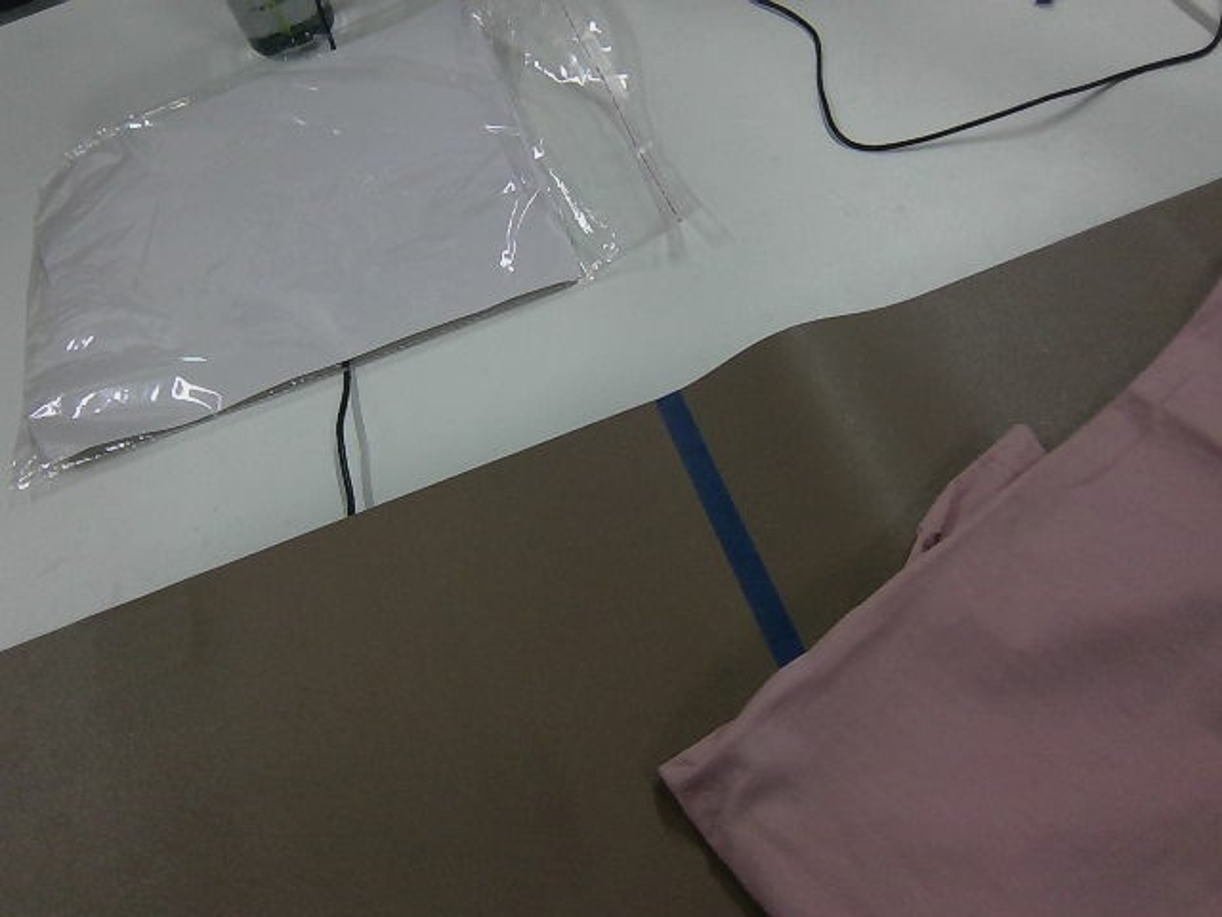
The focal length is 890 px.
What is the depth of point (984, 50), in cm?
55.6
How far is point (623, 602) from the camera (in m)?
0.298
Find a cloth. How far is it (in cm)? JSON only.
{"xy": [995, 746], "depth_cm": 25.6}
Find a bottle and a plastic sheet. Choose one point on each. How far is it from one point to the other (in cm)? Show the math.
Bottle: at (281, 33), depth ≈ 66.6 cm
Plastic sheet: at (264, 230), depth ≈ 56.8 cm
Gap in the image plane ≈ 17.6 cm
Depth gap = 66.6 − 56.8 = 9.8 cm
Straight-line distance = √(gap in the image plane² + depth gap²) = √(17.6² + 9.8²) = 20.1 cm
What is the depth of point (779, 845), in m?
0.253
